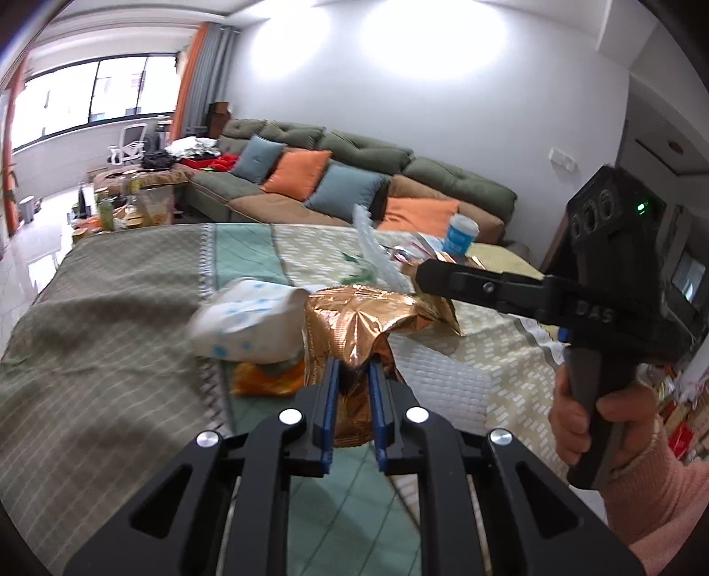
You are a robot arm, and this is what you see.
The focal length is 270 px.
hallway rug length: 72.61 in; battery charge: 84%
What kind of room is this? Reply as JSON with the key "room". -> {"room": "living room"}
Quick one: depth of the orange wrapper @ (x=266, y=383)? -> 16.6 centimetres
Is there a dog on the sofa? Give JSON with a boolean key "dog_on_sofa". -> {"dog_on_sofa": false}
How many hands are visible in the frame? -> There is one hand visible.
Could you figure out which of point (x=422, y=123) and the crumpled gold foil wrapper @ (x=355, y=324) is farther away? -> point (x=422, y=123)
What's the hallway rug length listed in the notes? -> The hallway rug length is listed as 72.61 in.
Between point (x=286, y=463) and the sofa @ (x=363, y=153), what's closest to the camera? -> point (x=286, y=463)
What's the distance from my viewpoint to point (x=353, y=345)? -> 12.2 centimetres
